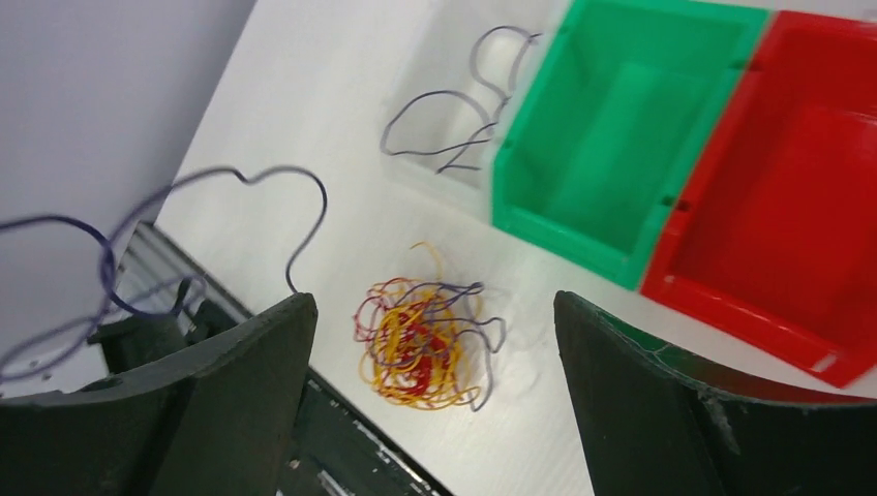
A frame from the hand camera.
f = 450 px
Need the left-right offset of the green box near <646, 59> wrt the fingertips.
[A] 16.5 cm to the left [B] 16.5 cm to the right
B
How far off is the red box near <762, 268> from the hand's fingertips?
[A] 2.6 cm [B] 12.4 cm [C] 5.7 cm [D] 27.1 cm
D
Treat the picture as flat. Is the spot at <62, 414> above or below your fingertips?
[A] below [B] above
A
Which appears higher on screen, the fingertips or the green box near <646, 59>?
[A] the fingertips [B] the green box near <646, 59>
B
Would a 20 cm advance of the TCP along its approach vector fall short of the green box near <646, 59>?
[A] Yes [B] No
A
